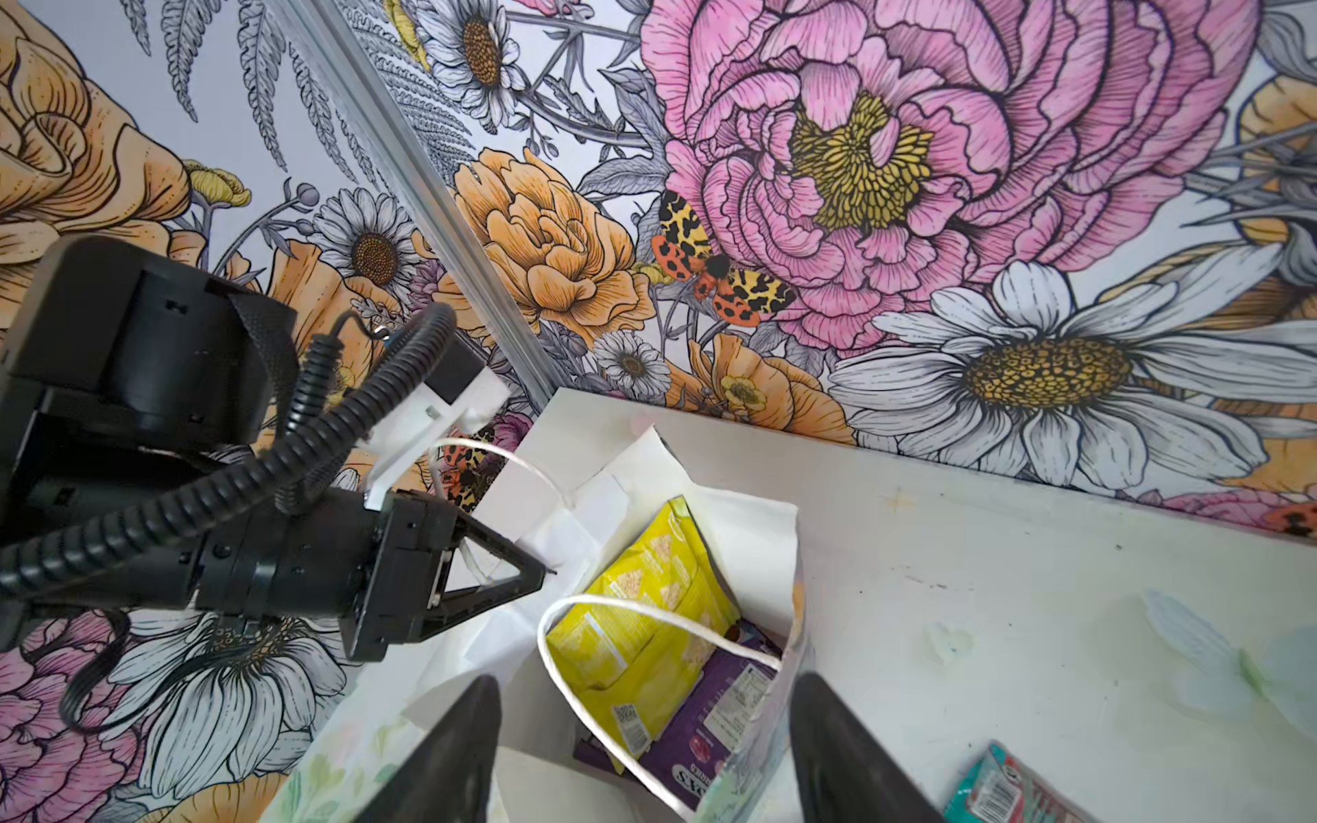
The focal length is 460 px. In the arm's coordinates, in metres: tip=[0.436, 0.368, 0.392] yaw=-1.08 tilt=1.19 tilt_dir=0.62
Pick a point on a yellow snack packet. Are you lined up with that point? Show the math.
Yellow snack packet: pixel (663, 568)
Spot straight below the gripper: (793, 813)
Gap right in the image ~ -0.054 m
Gap up in the image ~ 0.120 m
Image right, in the arm's axes = (cos(yaw), sin(yaw)) = (cos(-1.08), sin(-1.08)) = (0.471, -0.882)
Image up, in the arm's axes = (-sin(yaw), cos(yaw)) = (0.882, 0.471)
Move = gap right * image right + gap up * image up = -0.054 * (0.471, -0.882) + 0.120 * (0.882, 0.471) = (0.080, 0.104) m
Goal = tip + move = (0.436, 0.368) + (0.080, 0.104) = (0.516, 0.472) m
Length of the move = sqrt(0.080**2 + 0.104**2) = 0.131 m
Lined up (within 0.02 m)? 0.131 >= 0.02, so no
